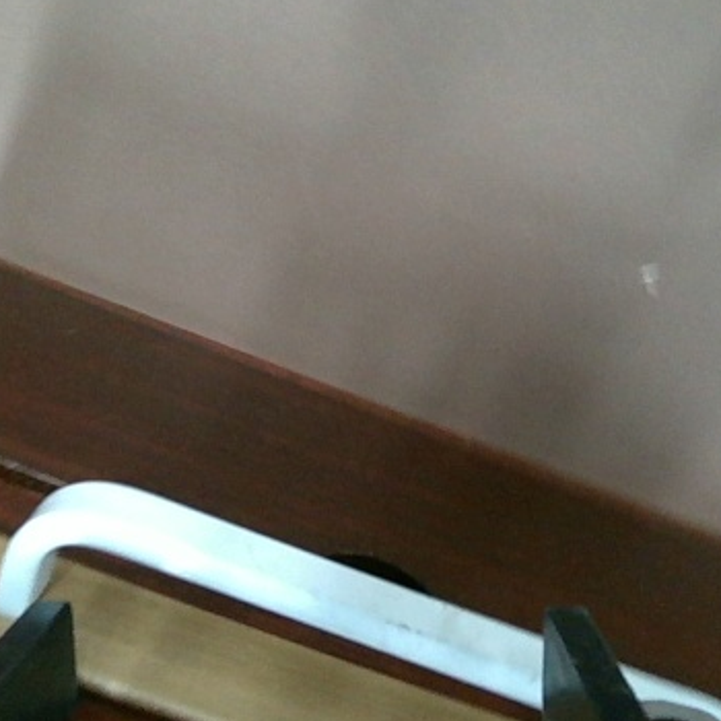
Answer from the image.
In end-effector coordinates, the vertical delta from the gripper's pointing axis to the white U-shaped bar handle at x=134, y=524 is three centimetres up.
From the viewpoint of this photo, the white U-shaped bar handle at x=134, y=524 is fifteen centimetres away.
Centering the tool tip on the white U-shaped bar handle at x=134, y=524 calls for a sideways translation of three centimetres to the left.
